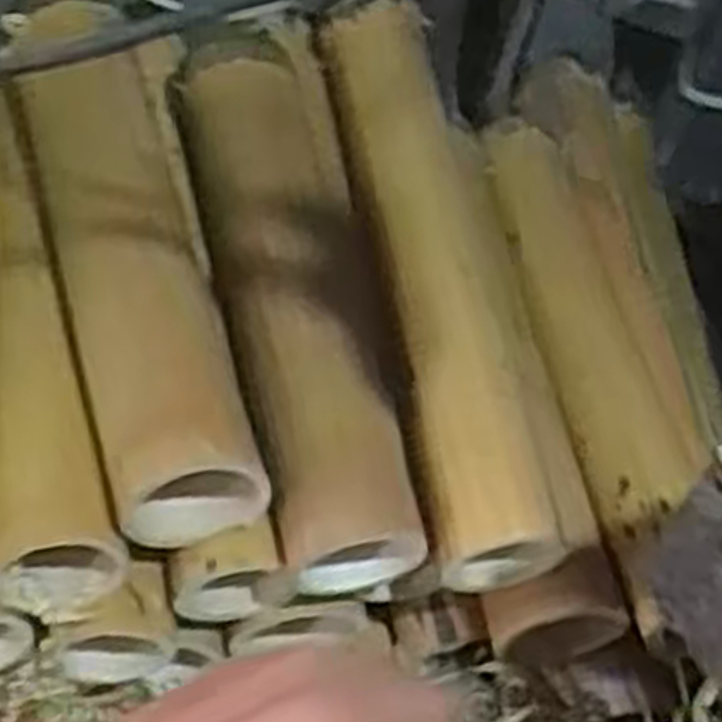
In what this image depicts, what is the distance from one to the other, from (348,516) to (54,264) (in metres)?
0.21

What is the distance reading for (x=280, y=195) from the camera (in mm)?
715

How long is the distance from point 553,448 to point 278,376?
0.15 meters

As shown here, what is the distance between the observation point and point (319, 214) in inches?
27.63

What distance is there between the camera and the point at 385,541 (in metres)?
0.64

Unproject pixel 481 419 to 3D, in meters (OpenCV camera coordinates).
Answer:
(0.063, 0.030, 0.669)

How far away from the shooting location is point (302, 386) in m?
0.67

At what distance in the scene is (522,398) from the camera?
0.69m

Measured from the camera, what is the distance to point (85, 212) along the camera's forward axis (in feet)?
2.20

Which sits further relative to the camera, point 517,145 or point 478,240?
point 517,145

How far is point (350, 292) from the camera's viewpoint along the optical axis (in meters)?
0.68

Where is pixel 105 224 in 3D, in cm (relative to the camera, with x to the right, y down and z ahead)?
(-13.5, -7.2, 66.5)

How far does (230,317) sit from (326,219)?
0.08 m

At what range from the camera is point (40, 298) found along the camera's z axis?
0.67 meters

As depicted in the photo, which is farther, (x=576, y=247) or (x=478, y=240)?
(x=576, y=247)

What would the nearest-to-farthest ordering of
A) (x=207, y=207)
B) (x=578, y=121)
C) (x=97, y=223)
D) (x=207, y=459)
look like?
(x=207, y=459), (x=97, y=223), (x=207, y=207), (x=578, y=121)

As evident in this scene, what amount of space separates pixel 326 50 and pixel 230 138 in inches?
3.54

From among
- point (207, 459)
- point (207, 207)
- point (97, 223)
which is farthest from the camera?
point (207, 207)

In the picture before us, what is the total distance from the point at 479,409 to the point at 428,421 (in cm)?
3.0

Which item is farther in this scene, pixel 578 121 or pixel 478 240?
pixel 578 121

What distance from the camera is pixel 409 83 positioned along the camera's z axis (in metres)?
0.76

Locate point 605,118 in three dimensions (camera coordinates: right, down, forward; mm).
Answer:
(184, -183, 966)

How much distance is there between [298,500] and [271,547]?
2.7 centimetres
